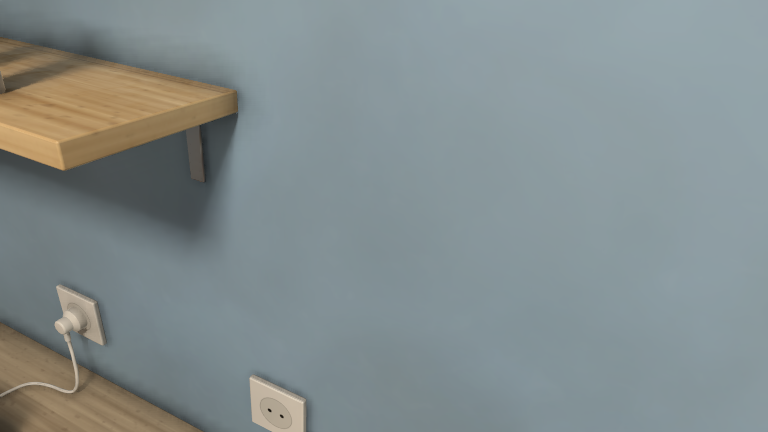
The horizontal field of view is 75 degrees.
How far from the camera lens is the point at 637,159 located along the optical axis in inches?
13.82

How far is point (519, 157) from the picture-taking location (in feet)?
1.270

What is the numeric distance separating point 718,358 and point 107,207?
0.676 m

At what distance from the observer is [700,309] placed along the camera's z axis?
37.3cm

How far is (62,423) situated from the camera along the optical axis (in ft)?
2.496

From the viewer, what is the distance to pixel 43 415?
0.770m

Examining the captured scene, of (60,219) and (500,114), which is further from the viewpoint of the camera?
(60,219)

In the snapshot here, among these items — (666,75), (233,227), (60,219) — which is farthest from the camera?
(60,219)

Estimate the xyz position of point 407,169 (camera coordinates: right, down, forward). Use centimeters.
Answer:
(2.0, -4.0, 43.4)

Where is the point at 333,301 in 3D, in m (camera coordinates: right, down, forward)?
(-0.054, 0.091, 0.537)

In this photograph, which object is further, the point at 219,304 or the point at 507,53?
the point at 219,304

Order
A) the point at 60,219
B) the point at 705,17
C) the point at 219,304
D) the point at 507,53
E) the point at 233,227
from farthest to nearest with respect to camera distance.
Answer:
the point at 60,219
the point at 219,304
the point at 233,227
the point at 507,53
the point at 705,17

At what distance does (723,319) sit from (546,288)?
0.125m

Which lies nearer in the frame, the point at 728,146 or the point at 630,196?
the point at 728,146

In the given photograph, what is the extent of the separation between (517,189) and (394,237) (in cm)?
12.6

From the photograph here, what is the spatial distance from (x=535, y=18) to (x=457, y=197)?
14.9cm

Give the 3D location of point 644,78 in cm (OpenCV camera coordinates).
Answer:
(17.0, -9.0, 33.0)

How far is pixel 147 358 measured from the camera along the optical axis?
2.487ft

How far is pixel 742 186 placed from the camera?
12.98 inches

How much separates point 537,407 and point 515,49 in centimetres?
32.5

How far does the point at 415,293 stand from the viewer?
484 mm

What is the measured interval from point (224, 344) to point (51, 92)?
36.3cm

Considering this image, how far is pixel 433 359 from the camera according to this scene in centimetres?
50.8
